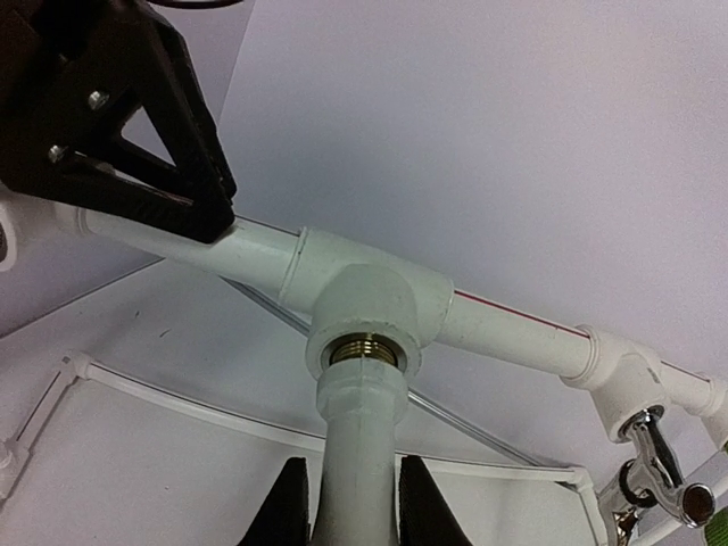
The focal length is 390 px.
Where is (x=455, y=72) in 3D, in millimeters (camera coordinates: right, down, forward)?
(141, -287, 495)

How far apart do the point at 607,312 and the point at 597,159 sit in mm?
232

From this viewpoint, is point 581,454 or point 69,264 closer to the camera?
point 69,264

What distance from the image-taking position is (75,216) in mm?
129

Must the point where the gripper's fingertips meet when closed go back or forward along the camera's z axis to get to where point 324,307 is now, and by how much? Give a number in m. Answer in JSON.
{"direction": "forward", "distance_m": 0.040}

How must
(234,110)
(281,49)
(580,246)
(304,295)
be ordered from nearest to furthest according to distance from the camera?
(304,295) < (580,246) < (281,49) < (234,110)

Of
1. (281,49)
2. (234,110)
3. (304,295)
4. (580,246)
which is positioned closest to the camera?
(304,295)

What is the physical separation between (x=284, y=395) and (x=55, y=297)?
42.2 centimetres

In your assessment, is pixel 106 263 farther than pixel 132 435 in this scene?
Yes

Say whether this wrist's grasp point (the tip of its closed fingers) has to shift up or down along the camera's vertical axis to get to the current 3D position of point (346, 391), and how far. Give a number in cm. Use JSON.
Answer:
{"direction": "up", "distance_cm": 2.0}

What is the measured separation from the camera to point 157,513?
0.349 m

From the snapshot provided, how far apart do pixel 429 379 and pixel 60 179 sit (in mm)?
672

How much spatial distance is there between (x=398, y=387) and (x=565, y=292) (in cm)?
53.0

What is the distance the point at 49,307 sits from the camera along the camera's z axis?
1.683 ft

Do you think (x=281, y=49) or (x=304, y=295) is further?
(x=281, y=49)

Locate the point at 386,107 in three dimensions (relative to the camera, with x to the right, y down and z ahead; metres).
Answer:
(0.046, -0.252, 0.555)

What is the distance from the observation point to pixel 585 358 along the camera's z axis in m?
0.168

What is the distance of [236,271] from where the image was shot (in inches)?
5.67

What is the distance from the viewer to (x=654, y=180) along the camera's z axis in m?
0.427

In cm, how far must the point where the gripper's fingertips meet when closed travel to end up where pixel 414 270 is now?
8.2

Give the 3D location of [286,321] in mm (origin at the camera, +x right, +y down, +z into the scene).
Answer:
(-130, 87, 718)

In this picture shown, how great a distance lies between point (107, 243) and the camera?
22.97 inches

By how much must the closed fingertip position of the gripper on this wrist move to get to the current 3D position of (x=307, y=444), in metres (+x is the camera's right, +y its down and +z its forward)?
(-0.069, 0.184, 0.412)

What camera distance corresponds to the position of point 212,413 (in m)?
0.481

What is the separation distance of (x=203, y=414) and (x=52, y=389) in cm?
21.1

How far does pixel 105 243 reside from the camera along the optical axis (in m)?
0.576

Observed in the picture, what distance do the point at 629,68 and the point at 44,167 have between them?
60.6 cm
